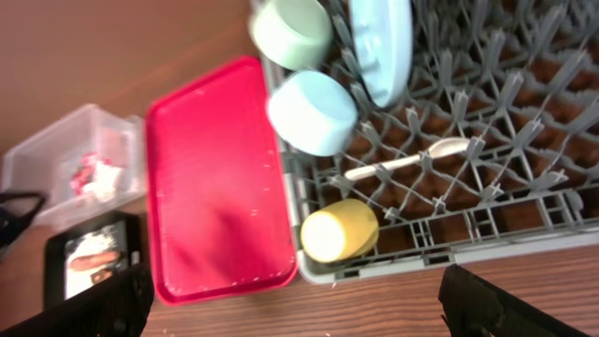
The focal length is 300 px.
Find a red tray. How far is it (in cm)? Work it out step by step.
Position in the image: (223, 252)
Edge pixels: (196, 81), (228, 295)
Size in pixels = sqrt((228 - 196)^2 + (295 - 81)^2) = 216 px
Physical size ≈ 40.6 cm
Depth = focal length * physical size / size in pixels = 300 * 40.6 / 216 = 56.4 cm
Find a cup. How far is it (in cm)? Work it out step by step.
Position in the image: (290, 23)
Edge pixels: (250, 35), (332, 35)
Size in pixels = 332 - 250 = 82 px
Physical size ≈ 11.7 cm
Depth = focal length * physical size / size in pixels = 300 * 11.7 / 82 = 42.8 cm
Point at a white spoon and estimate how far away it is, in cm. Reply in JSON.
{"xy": [447, 146], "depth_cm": 37.0}
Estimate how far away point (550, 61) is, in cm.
36.4
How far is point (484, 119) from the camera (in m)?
0.38
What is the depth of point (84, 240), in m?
0.67
